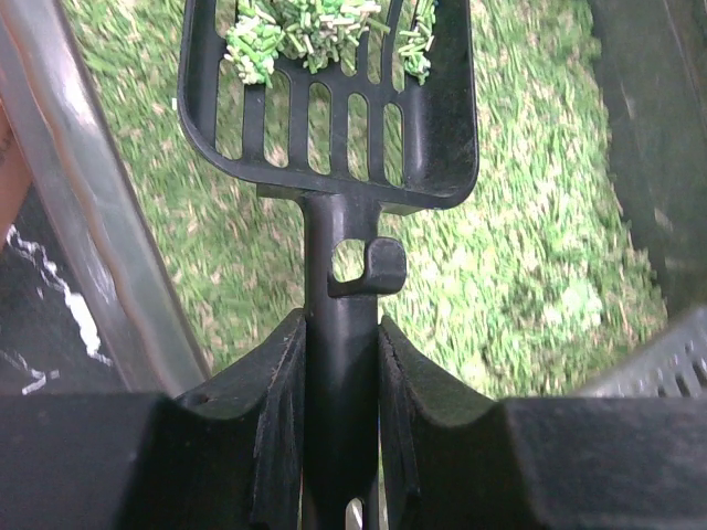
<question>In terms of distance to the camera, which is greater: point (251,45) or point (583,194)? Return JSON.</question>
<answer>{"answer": "point (583,194)"}</answer>
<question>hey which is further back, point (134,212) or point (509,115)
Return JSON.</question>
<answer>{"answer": "point (509,115)"}</answer>
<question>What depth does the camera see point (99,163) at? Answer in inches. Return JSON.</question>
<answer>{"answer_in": 4.3}</answer>
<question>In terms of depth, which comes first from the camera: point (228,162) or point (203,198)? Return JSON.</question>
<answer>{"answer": "point (228,162)"}</answer>
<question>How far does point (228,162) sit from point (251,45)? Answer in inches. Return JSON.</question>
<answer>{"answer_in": 1.8}</answer>
